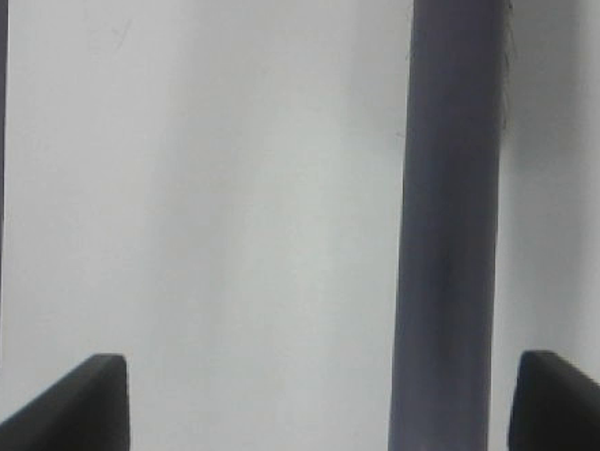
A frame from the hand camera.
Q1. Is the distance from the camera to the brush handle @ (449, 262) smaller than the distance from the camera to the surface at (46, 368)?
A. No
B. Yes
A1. B

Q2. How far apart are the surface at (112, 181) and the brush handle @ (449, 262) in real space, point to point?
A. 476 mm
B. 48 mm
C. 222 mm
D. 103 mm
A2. C

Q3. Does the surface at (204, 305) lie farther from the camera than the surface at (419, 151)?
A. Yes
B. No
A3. A

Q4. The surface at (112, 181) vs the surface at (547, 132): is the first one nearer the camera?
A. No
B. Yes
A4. A

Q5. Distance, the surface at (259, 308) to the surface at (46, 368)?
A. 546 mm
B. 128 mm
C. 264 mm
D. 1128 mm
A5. B

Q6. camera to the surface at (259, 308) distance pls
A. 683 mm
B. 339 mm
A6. B

